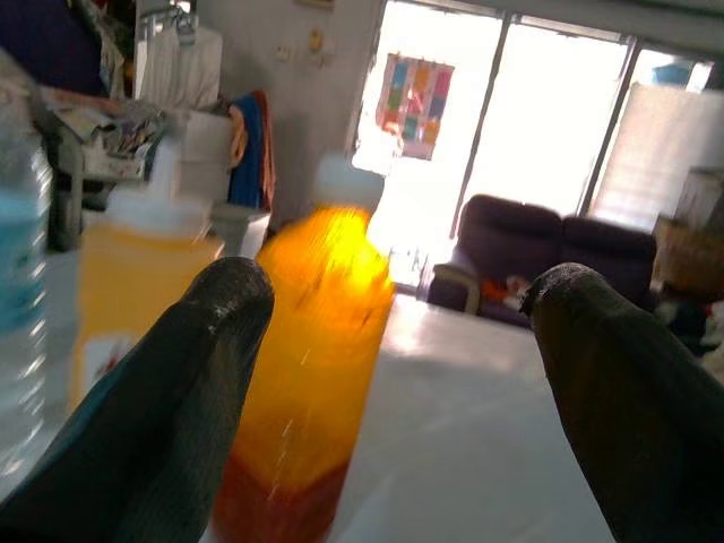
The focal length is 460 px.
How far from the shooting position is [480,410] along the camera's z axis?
1.364 feet

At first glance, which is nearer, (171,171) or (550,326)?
(550,326)

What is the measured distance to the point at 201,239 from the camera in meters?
0.171

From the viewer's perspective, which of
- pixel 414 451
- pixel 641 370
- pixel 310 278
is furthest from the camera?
pixel 414 451

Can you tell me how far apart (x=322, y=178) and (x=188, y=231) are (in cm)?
5.3

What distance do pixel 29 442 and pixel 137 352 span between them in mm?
226

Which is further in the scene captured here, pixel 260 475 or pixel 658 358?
pixel 260 475

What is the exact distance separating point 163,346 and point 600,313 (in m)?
0.069

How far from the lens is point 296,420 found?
0.167 meters

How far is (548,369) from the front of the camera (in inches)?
3.71

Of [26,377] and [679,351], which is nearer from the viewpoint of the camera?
[679,351]

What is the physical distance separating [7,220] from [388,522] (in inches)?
9.44

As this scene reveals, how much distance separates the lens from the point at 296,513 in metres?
0.176

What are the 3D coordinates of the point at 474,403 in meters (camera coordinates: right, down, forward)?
(0.105, 0.128, 0.426)

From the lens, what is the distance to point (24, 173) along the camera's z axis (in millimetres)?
190

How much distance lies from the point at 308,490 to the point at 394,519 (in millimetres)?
112

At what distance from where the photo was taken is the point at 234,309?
0.078 meters

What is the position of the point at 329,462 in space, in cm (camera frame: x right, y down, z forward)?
(-1.2, 7.5, 17.5)

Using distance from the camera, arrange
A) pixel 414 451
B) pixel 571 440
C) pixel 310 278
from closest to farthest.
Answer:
pixel 571 440 → pixel 310 278 → pixel 414 451

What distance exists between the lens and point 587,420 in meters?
0.077

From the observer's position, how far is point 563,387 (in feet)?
0.283

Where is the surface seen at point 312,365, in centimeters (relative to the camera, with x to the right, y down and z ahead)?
(-1.8, 3.5, 16.3)
